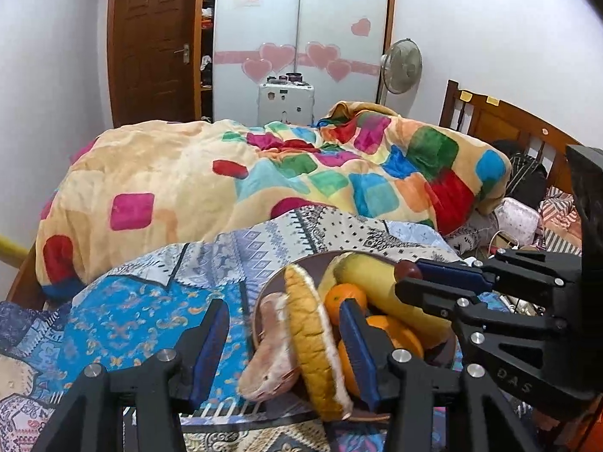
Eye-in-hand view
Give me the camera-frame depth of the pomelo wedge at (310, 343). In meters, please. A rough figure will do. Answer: 0.14 m
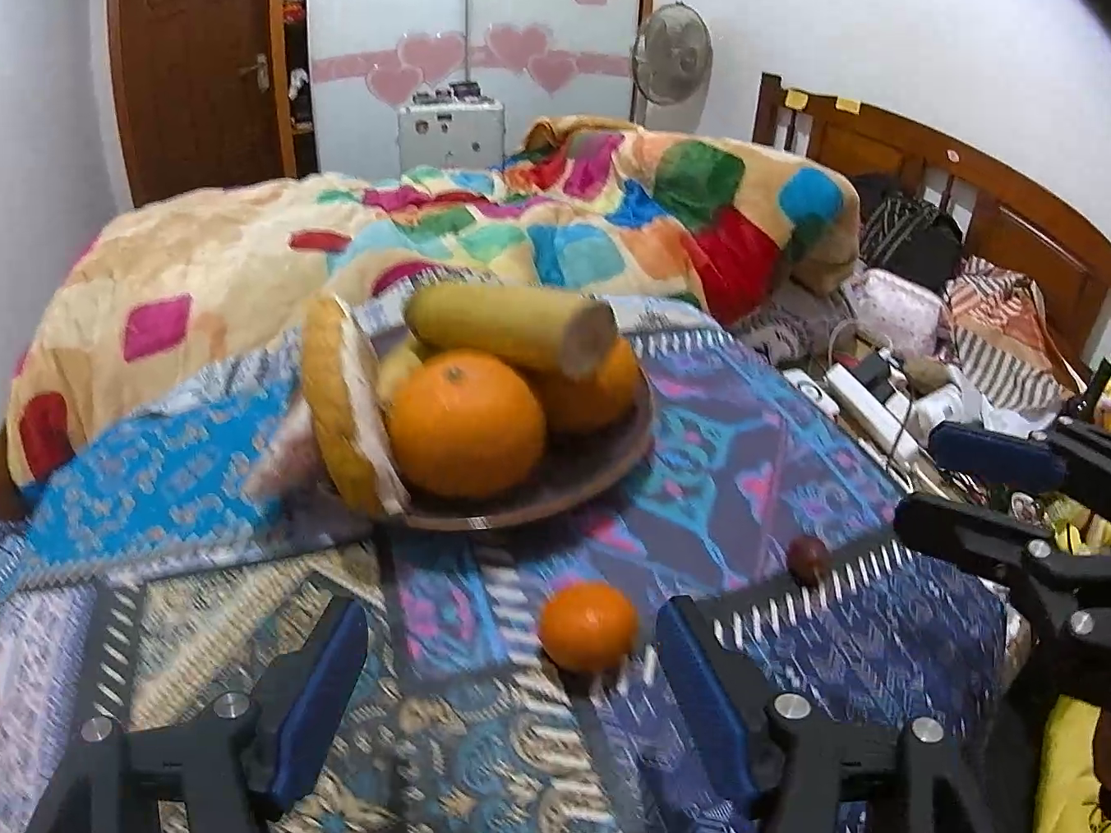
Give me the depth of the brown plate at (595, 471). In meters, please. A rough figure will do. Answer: 0.22 m
